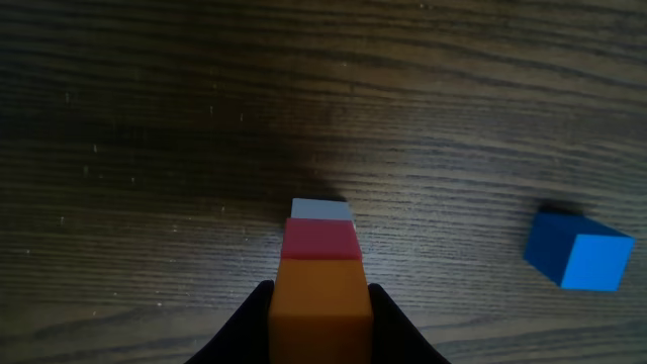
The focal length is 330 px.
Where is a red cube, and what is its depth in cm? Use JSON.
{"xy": [320, 240], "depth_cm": 11.4}
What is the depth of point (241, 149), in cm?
14.6
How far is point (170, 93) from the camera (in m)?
0.139
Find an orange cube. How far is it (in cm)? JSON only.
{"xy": [318, 293], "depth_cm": 8.6}
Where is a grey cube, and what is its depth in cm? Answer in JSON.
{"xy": [322, 210], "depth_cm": 14.4}
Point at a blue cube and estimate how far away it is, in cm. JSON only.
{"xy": [579, 251], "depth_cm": 13.7}
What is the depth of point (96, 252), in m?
0.155
